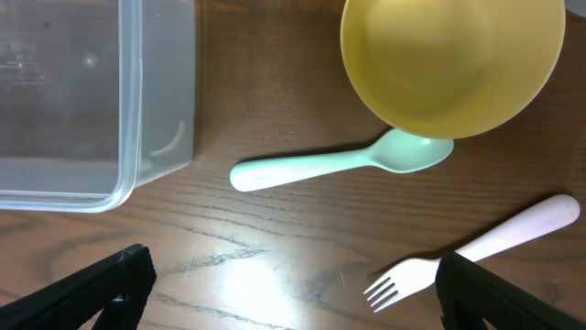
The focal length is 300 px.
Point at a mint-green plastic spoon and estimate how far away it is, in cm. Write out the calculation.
Location: (404, 152)
Endpoints: (232, 170), (454, 145)
Size in the image = sqrt((454 - 232)^2 + (170 - 145)^2) = 223 px
True size ≈ 16.0 cm
Depth = focal length * true size / size in the image = 300 * 16.0 / 223 = 21.5 cm
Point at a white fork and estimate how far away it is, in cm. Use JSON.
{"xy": [550, 214], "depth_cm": 20.5}
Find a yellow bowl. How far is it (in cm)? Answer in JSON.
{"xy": [450, 60], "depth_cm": 20.6}
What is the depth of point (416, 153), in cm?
20.8
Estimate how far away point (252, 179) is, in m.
0.226
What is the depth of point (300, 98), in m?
0.221
